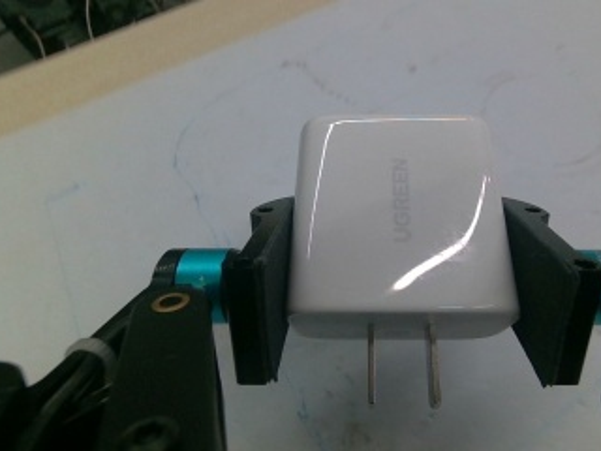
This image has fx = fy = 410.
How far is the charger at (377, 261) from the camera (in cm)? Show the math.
Real span ≈ 4.8 cm
Edges: (292, 261), (509, 261)
Span in the image = 509 − 292 = 217 px
Depth = focal length × real span ÷ span in the image = 410 × 4.8 ÷ 217 = 9.1 cm
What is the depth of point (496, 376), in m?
0.12
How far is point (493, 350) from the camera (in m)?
0.13
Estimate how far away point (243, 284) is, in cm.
7.4
